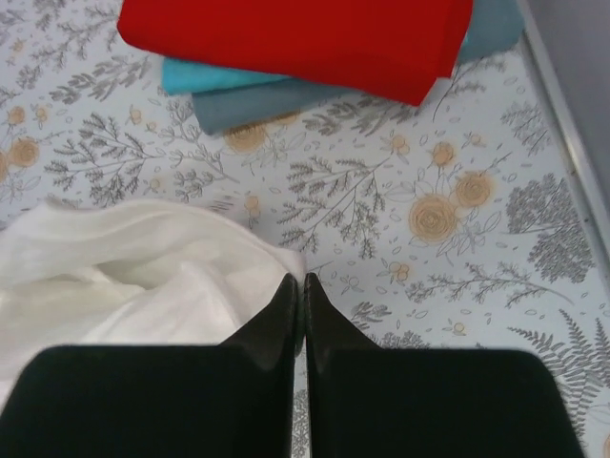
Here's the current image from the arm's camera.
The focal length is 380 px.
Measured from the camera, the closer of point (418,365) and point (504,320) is point (418,365).
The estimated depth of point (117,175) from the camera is 13.8 inches.
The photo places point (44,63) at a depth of 14.4 inches.
